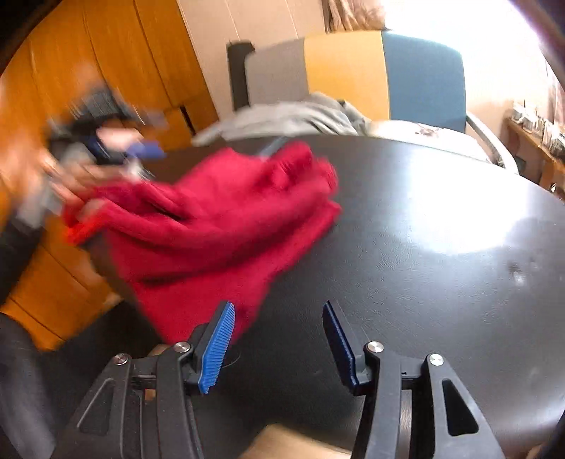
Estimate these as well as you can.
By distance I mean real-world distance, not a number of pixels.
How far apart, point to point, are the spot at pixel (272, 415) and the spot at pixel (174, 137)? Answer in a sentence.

The vector from the spot at pixel (272, 415) to the spot at pixel (174, 137) has a length of 150.7 cm.

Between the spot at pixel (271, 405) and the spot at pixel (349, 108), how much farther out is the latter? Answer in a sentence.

Subtracting the depth of the spot at pixel (271, 405) from that of the spot at pixel (349, 108) gives 58.7 cm.

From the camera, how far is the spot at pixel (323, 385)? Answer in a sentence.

The camera is separated from the spot at pixel (323, 385) by 14.5 cm.

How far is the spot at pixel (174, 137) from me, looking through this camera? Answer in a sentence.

The z-distance from the camera to the spot at pixel (174, 137) is 118.4 cm.

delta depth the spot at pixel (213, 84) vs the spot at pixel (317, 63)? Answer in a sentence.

Along the depth axis, the spot at pixel (213, 84) lies beyond the spot at pixel (317, 63) by 53.1 cm.

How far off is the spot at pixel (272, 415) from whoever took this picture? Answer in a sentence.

Relative to the camera, the spot at pixel (272, 415) sits at a depth of 13.7 cm.

